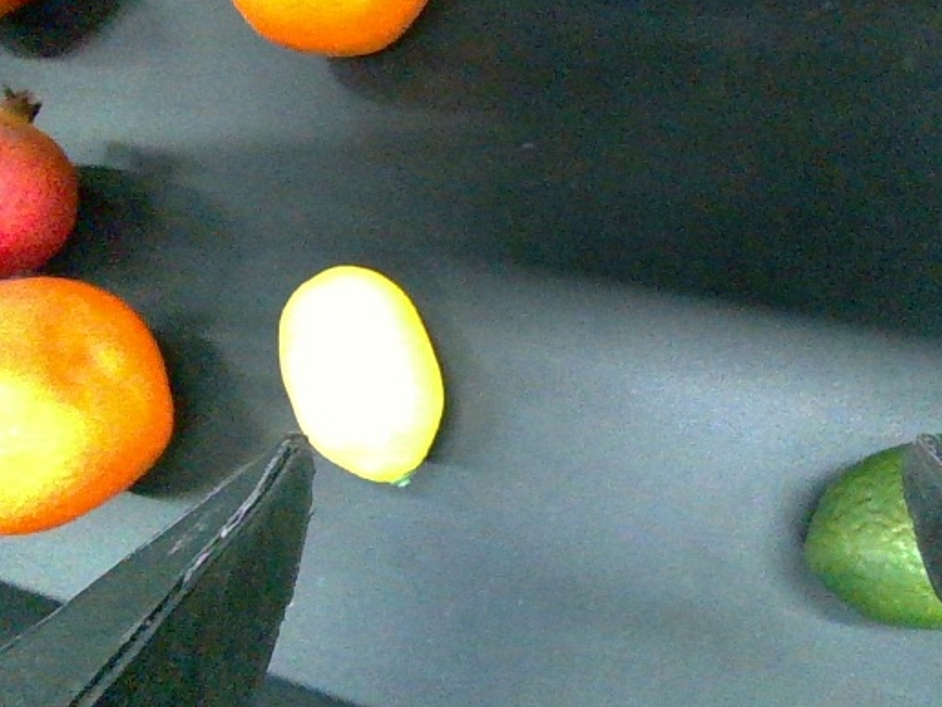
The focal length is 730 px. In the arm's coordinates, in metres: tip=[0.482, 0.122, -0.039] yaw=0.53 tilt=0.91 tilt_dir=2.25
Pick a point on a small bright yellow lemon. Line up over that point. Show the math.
Small bright yellow lemon: pixel (362, 373)
Where the gripper would land: (651, 536)
Error right in the picture ≈ -0.092 m
Error up in the picture ≈ 0.048 m
Picture right, in the arm's axes = (cos(yaw), sin(yaw)) = (cos(0.53), sin(0.53)) = (0.863, 0.506)
Picture up, in the arm's axes = (-sin(yaw), cos(yaw)) = (-0.506, 0.863)
Move = error right × picture right + error up × picture up = -0.092 × (0.863, 0.506) + 0.048 × (-0.506, 0.863) = (-0.104, -0.005) m
Goal = tip + move = (0.482, 0.122) + (-0.104, -0.005) = (0.378, 0.117) m
Distance to move = √((-0.104)² + (-0.005)²) = 0.104 m
Lined up before the move (within 0.02 m)? 0.104 ≥ 0.02, so no
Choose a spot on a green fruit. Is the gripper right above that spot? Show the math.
Green fruit: pixel (889, 538)
Where the gripper would land: (651, 536)
Error right in the picture ≈ 0.067 m
Error up in the picture ≈ -0.004 m
Picture right, in the arm's axes = (cos(yaw), sin(yaw)) = (cos(0.53), sin(0.53)) = (0.863, 0.506)
Picture up, in the arm's axes = (-sin(yaw), cos(yaw)) = (-0.506, 0.863)
Move = error right × picture right + error up × picture up = 0.067 × (0.863, 0.506) + (-0.004) × (-0.506, 0.863) = (0.060, 0.030) m
Goal = tip + move = (0.482, 0.122) + (0.060, 0.030) = (0.542, 0.152) m
Distance to move = √(0.060² + 0.030²) = 0.067 m
Lined up (within 0.02 m)? 0.067 ≥ 0.02, so no
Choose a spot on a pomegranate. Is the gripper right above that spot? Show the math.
Pomegranate: pixel (13, 189)
Where the gripper would land: (651, 536)
Error right in the picture ≈ -0.254 m
Error up in the picture ≈ 0.132 m
Picture right, in the arm's axes = (cos(yaw), sin(yaw)) = (cos(0.53), sin(0.53)) = (0.863, 0.506)
Picture up, in the arm's axes = (-sin(yaw), cos(yaw)) = (-0.506, 0.863)
Move = error right × picture right + error up × picture up = -0.254 × (0.863, 0.506) + 0.132 × (-0.506, 0.863) = (-0.286, -0.015) m
Goal = tip + move = (0.482, 0.122) + (-0.286, -0.015) = (0.196, 0.107) m
Distance to move = √((-0.286)² + (-0.015)²) = 0.286 m
Lined up (within 0.02 m)? 0.286 ≥ 0.02, so no
